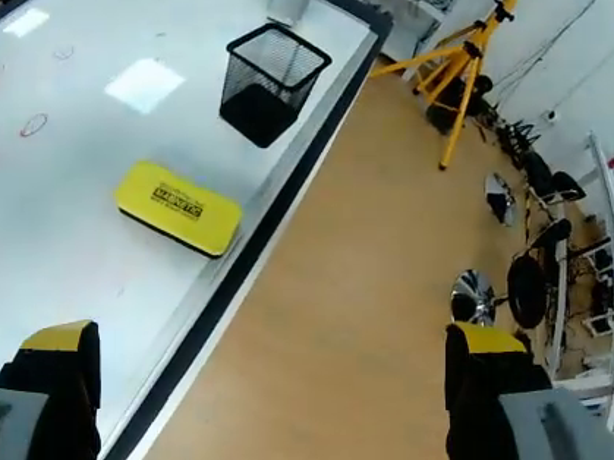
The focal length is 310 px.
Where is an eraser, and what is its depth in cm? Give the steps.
Position in the image: (178, 207)
Edge pixels: (164, 235), (191, 181)
Size in the image = sqrt((191 - 164)^2 + (235 - 181)^2) = 60 px
Physical size ≈ 5.3 cm
Depth = focal length * physical size / size in the image = 310 * 5.3 / 60 = 27.4 cm
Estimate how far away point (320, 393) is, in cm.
92.7
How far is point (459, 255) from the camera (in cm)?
133.4
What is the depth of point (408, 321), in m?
1.122
